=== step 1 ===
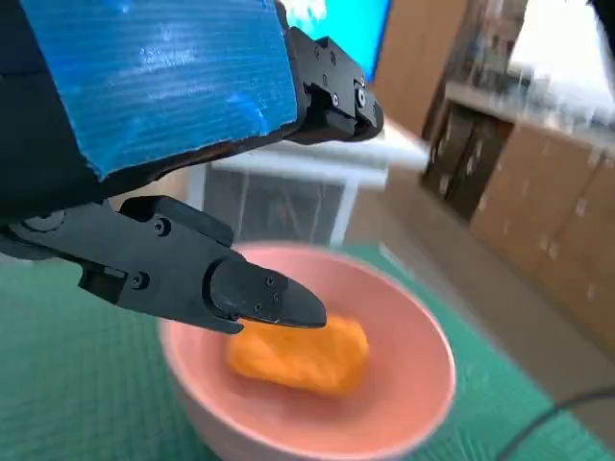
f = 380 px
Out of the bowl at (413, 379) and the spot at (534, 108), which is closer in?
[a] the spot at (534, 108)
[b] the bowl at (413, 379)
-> [b]
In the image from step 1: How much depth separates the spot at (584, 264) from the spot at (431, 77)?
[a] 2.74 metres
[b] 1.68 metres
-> [b]
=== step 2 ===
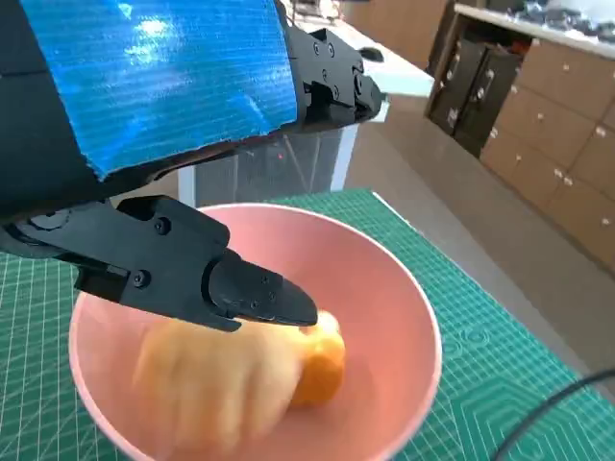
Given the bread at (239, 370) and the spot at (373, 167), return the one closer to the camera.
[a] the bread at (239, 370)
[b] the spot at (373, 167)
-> [a]
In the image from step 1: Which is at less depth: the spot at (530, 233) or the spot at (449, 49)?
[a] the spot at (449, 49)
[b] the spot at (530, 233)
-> [b]
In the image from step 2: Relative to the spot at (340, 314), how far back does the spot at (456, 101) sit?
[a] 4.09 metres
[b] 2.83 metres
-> [b]
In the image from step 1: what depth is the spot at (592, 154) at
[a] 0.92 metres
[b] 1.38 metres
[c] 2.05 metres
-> [c]
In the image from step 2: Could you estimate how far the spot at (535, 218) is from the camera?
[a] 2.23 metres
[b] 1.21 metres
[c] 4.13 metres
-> [a]
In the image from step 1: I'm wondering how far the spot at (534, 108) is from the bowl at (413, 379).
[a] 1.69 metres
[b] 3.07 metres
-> [b]
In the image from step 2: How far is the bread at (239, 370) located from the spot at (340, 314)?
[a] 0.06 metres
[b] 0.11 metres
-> [b]
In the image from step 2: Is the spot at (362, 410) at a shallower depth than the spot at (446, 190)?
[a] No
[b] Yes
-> [b]
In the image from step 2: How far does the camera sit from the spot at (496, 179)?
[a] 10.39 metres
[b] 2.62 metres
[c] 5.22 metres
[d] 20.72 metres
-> [b]
